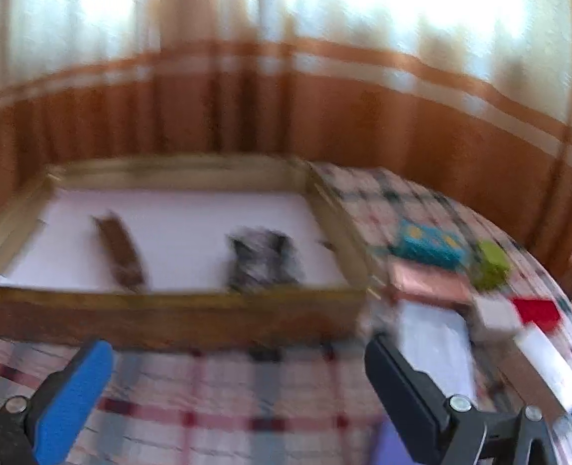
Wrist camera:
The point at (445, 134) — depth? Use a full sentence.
Along the camera's viewing axis, the point at (445, 134) is 46.7 cm out.
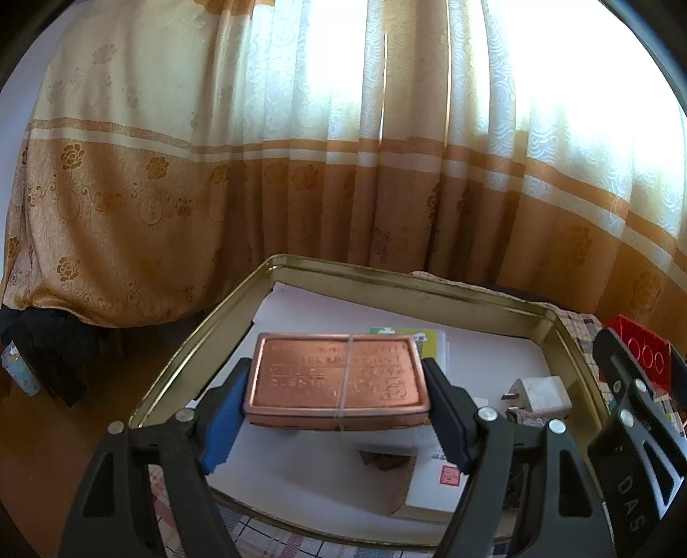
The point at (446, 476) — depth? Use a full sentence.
Along the camera's viewing axis, the point at (446, 476) is 9.5 cm out.
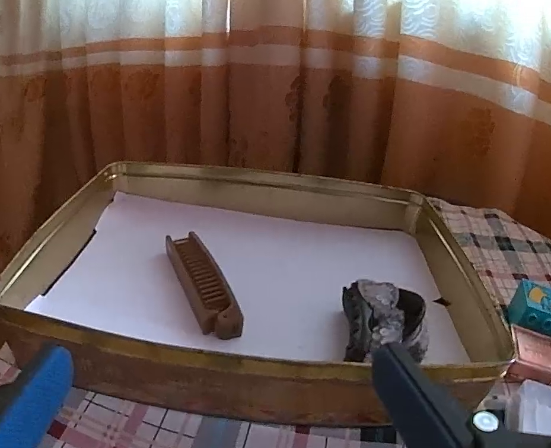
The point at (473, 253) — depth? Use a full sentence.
Along the camera's viewing axis, the point at (473, 253) is 32.5 cm out.
